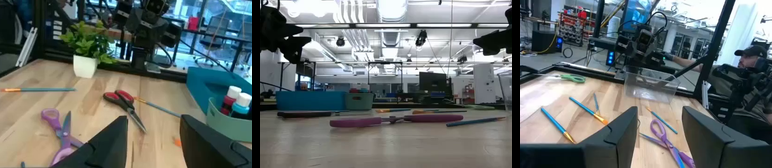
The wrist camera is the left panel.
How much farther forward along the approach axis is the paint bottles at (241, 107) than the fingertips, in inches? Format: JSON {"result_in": 11.9}
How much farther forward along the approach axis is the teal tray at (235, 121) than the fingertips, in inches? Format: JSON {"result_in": 11.1}
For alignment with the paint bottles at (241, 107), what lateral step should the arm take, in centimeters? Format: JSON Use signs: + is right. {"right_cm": 20.7}
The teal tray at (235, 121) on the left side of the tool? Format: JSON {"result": false}
